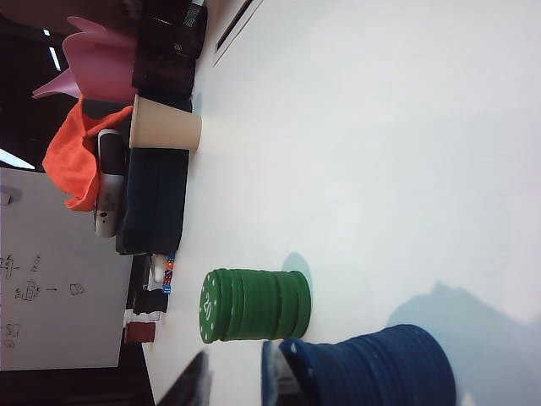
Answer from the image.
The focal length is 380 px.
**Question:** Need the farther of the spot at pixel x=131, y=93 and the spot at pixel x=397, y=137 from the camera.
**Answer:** The spot at pixel x=131, y=93

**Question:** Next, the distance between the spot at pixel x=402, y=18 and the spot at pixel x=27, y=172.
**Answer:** 240.7 cm

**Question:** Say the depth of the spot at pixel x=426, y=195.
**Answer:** 14.6 cm

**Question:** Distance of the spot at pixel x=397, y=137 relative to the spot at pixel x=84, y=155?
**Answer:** 58.9 cm

